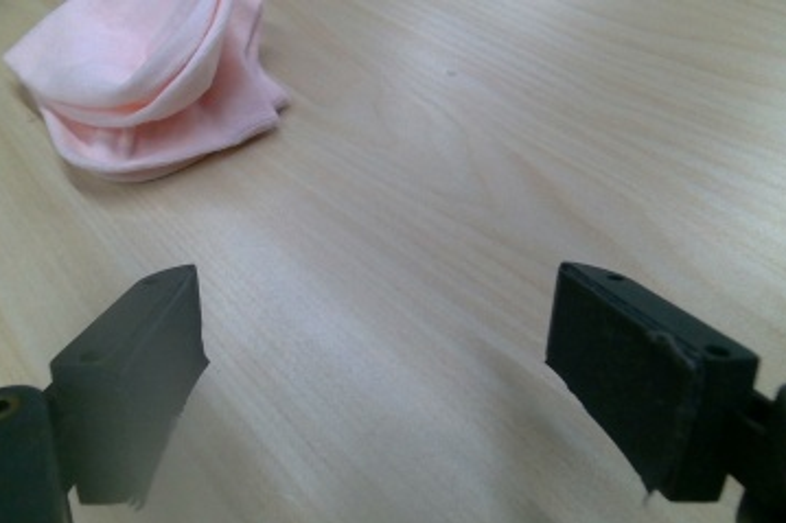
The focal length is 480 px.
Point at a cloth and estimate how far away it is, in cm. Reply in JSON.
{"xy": [149, 84], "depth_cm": 14.1}
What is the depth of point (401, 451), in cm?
10.9
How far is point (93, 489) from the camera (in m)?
0.061
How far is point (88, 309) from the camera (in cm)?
13.4
